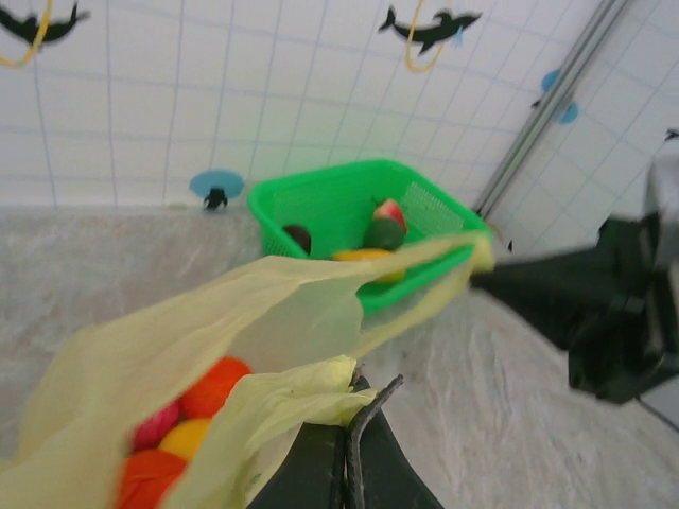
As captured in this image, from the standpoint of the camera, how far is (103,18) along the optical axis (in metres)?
0.480

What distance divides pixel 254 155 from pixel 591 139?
0.637 metres

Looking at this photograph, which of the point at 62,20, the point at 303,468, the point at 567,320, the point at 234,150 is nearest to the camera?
the point at 303,468

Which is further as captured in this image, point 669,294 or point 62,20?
point 62,20

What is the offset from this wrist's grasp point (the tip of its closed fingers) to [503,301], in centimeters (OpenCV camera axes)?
(10.5, -0.4, 17.2)

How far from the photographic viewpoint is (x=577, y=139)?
81.3 cm

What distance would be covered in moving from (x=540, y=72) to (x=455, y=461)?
72.1cm

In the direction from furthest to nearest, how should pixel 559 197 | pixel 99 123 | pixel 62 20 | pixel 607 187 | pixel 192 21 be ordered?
pixel 559 197
pixel 607 187
pixel 99 123
pixel 192 21
pixel 62 20

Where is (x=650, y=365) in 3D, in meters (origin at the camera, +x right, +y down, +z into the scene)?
(0.161, 0.056, 0.211)

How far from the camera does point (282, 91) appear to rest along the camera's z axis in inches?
24.69

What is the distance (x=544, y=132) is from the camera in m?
0.867

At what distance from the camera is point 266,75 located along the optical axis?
23.67 inches

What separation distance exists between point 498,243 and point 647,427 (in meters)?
0.421

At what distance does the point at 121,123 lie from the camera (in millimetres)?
568

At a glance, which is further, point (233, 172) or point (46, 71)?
point (233, 172)

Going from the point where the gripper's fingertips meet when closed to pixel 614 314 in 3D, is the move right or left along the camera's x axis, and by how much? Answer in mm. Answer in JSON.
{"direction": "right", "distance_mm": 149}

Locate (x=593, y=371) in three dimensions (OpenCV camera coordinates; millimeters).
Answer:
(151, 68, 244)

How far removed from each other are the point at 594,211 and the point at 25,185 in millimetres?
955

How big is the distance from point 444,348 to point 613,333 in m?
0.386

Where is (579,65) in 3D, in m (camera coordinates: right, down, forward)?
(0.457, -0.362, 0.778)

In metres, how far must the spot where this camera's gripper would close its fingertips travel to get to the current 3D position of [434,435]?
0.461

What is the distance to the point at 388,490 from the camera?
0.175 feet

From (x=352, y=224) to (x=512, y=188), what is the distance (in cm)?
42.7

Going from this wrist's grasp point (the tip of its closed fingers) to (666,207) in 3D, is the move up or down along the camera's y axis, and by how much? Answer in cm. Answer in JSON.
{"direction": "up", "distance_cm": 5.6}

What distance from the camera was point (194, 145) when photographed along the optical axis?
0.632m

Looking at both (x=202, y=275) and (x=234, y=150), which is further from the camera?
(x=234, y=150)

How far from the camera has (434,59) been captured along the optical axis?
69.0cm
